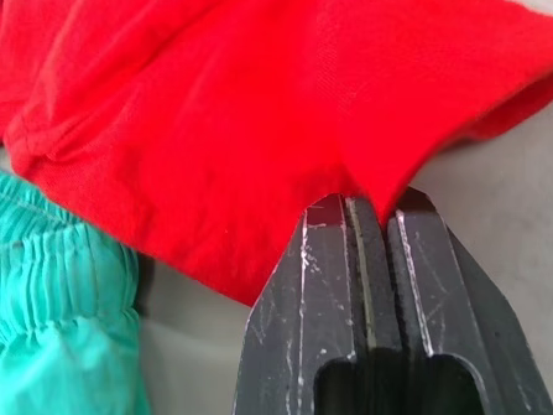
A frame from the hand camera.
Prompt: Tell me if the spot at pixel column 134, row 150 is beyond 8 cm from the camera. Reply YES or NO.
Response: YES

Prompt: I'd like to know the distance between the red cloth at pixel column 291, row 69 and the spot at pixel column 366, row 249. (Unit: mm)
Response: 68 mm

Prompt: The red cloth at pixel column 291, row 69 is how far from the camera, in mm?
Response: 123 mm

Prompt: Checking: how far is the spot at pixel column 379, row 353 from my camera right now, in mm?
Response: 58 mm

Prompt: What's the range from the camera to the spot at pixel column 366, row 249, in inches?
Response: 2.8 in

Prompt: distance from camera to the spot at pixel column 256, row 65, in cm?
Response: 13.0 cm

